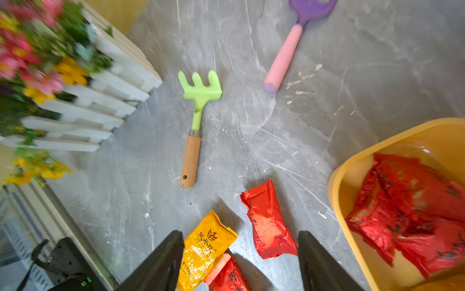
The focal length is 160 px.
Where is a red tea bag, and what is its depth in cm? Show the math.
Location: (273, 238)
Opposite edges: (252, 229), (282, 217)
Size in the image = √((282 − 252)² + (229 − 217)²) = 32 px
True size ≈ 4.3 cm
Distance = focal length × true size ÷ size in the image = 160 × 4.3 ÷ 32 = 21.5 cm
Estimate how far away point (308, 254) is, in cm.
7.4
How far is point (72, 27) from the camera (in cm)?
18.8
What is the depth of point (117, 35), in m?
0.259
